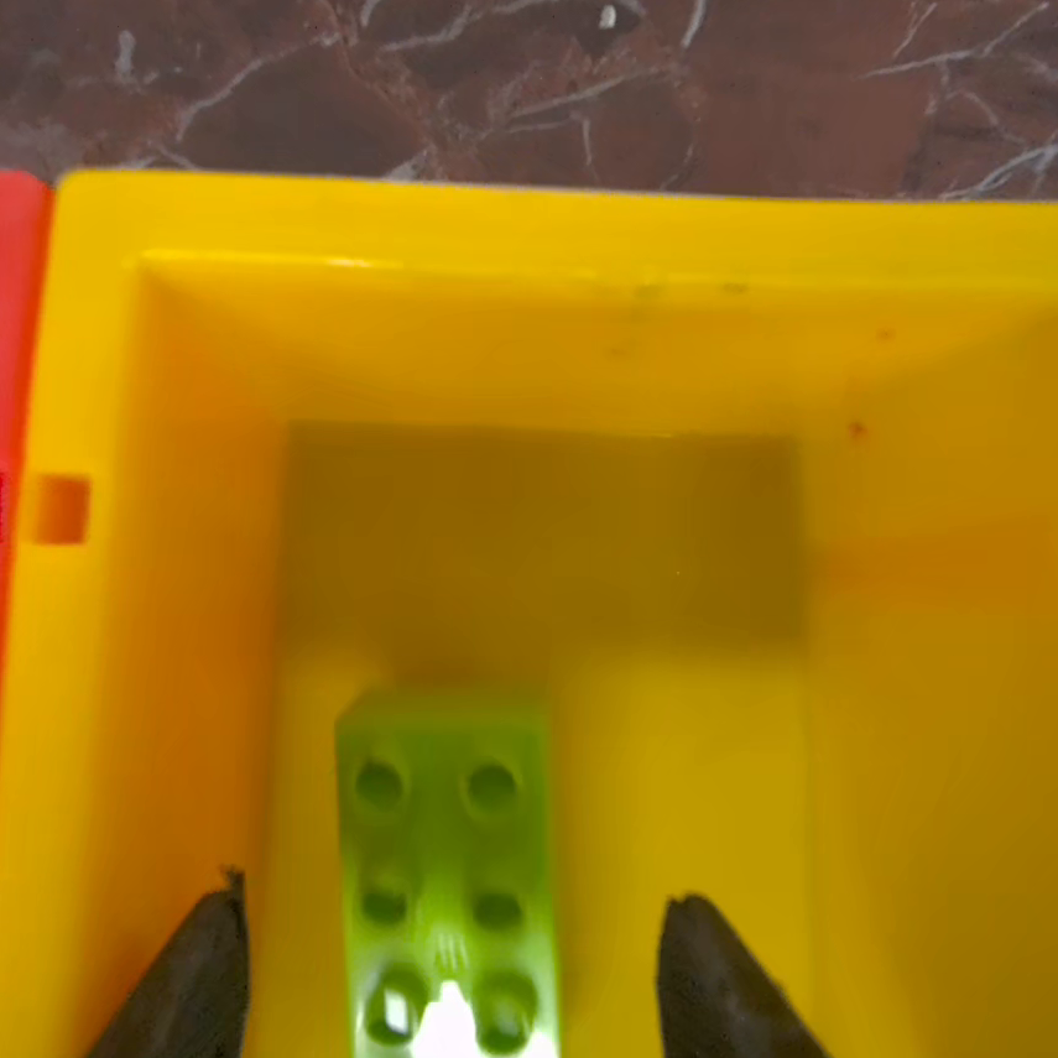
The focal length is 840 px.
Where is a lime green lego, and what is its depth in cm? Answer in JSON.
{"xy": [443, 760], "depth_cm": 12.1}
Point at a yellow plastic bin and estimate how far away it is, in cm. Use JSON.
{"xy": [765, 475], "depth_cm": 15.9}
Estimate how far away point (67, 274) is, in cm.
9.0
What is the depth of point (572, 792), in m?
0.151
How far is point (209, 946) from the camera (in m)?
0.083
